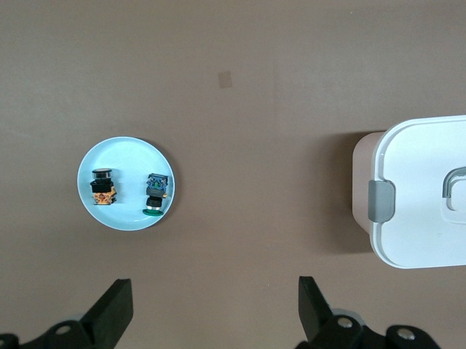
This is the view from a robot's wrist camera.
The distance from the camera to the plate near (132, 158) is 21.7 inches.
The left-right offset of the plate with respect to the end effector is 7.6 inches left.
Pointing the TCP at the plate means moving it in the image up.
